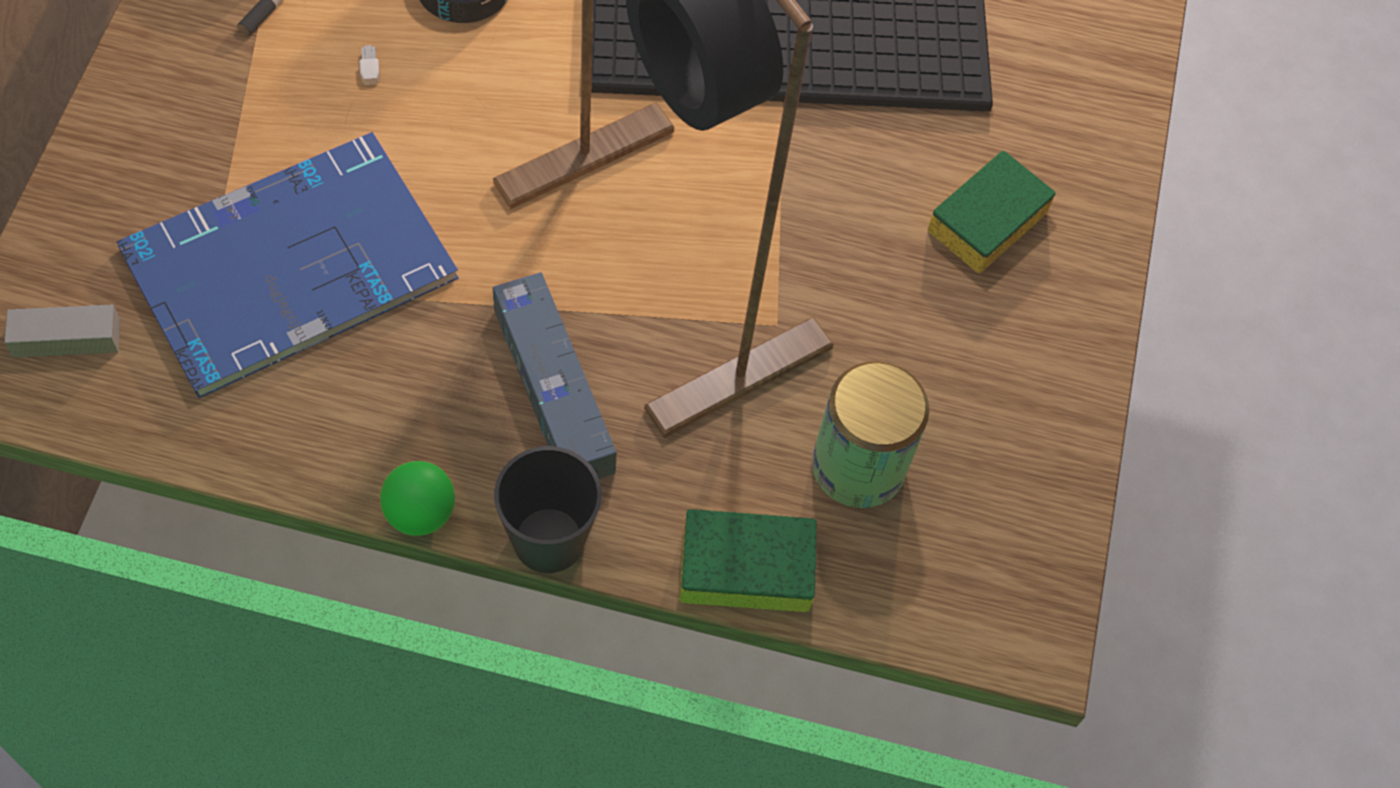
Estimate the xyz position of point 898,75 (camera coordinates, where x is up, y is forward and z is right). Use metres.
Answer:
(0.278, 1.552, 0.174)

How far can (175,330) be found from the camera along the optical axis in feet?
4.56

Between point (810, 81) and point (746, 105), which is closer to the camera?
point (746, 105)

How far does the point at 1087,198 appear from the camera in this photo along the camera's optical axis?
4.998 ft

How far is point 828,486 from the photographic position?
53.58 inches

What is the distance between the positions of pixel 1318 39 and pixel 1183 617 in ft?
3.00

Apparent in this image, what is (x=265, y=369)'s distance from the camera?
139.5cm

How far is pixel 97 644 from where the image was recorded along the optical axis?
1314 mm

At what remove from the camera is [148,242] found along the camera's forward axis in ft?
4.67

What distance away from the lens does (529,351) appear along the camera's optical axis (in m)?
1.37

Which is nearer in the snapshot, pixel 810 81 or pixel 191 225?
pixel 191 225

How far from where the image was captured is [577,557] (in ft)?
4.36

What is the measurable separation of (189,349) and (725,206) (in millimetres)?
451

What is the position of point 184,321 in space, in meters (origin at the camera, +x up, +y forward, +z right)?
(0.057, 1.394, -0.405)

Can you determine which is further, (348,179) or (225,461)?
(348,179)

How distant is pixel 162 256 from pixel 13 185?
32.8 cm

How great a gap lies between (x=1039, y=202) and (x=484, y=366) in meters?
0.48
